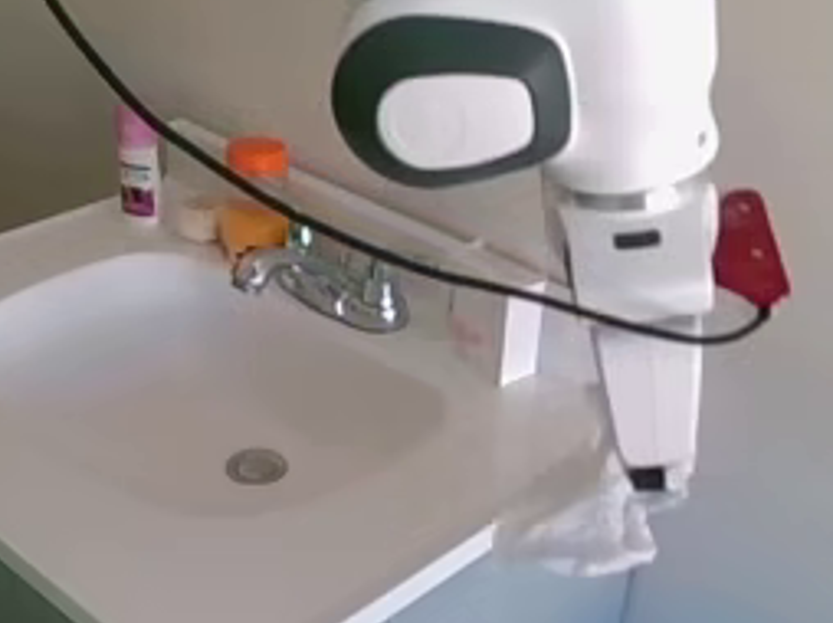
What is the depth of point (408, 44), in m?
0.56
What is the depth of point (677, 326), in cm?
59.9
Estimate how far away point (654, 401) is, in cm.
61.1
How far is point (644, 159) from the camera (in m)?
0.59
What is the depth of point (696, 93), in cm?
58.5
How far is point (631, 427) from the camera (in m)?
0.62
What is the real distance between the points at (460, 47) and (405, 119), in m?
0.04
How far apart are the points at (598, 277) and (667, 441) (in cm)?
8.9
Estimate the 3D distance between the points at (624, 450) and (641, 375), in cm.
4.3
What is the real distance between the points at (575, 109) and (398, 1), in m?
0.09
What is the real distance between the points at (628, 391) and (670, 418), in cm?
2.5
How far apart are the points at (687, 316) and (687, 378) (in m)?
0.03
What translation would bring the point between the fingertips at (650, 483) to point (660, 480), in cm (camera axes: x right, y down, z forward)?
0.3, -0.2, -1.3
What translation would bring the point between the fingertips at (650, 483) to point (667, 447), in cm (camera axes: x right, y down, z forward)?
-2.1, -1.9, -14.3
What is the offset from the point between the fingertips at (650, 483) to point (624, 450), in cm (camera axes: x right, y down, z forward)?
-4.1, -1.7, -13.9
